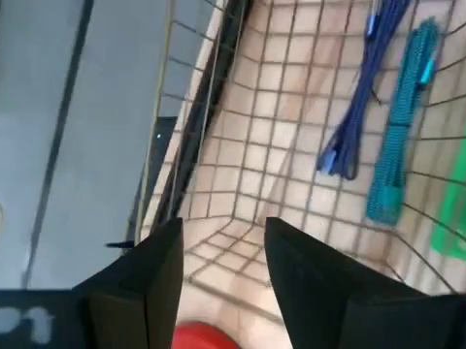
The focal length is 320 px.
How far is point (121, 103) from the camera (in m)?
1.67
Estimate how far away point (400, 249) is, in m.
0.28
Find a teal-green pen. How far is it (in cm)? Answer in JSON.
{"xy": [406, 122], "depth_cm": 27.0}
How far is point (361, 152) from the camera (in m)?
0.29
